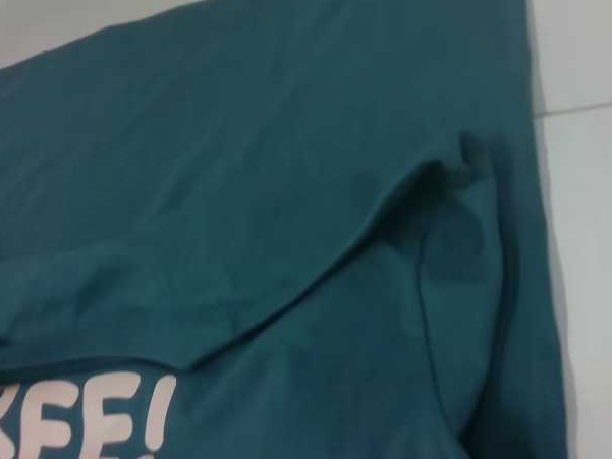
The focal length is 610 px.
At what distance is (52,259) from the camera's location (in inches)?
16.66

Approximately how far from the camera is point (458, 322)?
27.0cm

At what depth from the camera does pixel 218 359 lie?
1.046 ft

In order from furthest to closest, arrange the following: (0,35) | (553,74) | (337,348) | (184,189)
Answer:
(0,35), (184,189), (553,74), (337,348)

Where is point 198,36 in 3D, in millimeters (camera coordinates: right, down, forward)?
(-88, -157, 507)

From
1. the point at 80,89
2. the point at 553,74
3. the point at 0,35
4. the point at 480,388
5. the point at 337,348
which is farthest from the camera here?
the point at 0,35

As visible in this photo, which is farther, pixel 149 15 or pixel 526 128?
pixel 149 15

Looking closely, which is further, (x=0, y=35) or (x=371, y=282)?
(x=0, y=35)

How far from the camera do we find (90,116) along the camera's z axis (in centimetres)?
50.7

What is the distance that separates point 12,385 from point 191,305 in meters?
0.123

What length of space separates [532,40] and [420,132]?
0.083 meters

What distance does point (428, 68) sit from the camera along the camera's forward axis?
14.71 inches

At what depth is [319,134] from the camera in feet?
1.254

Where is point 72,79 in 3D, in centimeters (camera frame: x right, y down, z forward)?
(-20.6, -13.2, 55.4)

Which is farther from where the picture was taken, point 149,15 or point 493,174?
point 149,15

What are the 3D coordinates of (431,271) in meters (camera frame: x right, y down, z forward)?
(0.059, 0.020, 0.290)

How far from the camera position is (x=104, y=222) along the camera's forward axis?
16.65 inches

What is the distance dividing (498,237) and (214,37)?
1.018ft

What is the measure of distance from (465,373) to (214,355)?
13.1 cm

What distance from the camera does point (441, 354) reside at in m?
0.264

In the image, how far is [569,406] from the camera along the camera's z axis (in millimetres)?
241

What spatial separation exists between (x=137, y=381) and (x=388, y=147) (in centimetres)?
18.8

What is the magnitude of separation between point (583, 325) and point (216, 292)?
0.188 meters
